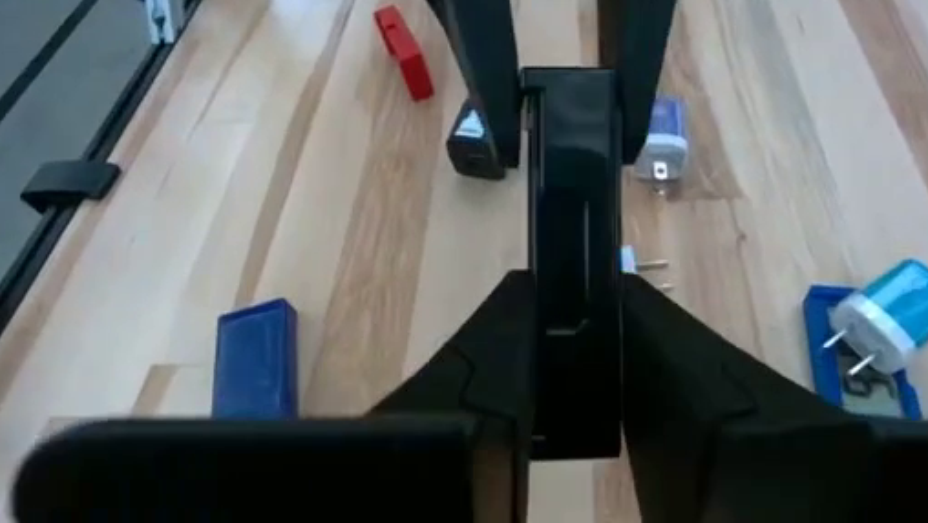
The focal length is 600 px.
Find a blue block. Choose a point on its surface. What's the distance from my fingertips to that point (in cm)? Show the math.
Where the fingertips would meet: pixel (576, 298), depth ~ 10.9 cm
Blue block: pixel (254, 373), depth ~ 27.1 cm
Ahead = object depth - fingertip depth = 27.1 - 10.9 = 16.2 cm
Right of the fingertips ~ -13.2 cm
Down from the fingertips ~ 6.2 cm
Distance = sqrt(ahead**2 + right**2 + down**2) = sqrt(16.2**2 + (-13.2)**2 + 6.2**2) = 21.8 cm
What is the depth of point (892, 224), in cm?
29.3
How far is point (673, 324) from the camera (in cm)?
8.3
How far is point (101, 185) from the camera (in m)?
0.37
